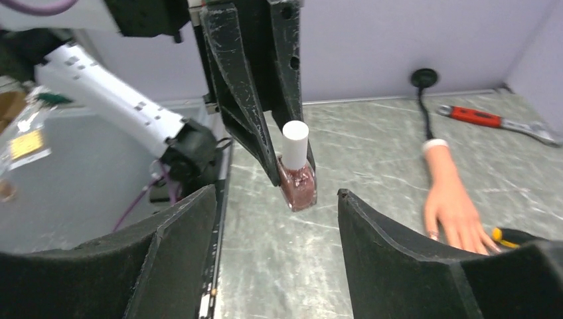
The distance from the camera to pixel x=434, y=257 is 61 mm.
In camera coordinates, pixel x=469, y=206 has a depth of 479 mm.
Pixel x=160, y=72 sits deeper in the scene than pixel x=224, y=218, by 185 mm.
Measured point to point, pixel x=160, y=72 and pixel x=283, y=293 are 585 mm apart.
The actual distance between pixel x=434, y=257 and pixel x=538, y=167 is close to 679 mm.
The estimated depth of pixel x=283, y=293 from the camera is 433 mm.
